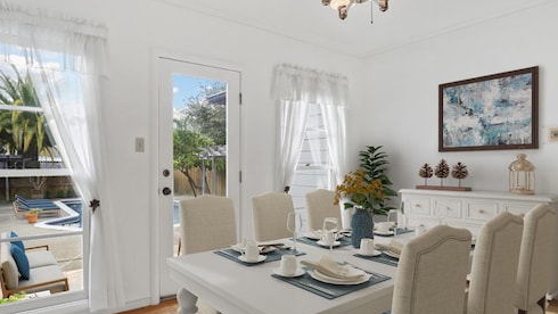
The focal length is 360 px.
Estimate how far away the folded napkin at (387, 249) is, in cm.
200.0
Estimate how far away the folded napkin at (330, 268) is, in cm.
158.6
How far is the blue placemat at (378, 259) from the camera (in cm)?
191.1
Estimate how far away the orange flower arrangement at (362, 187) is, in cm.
210.9
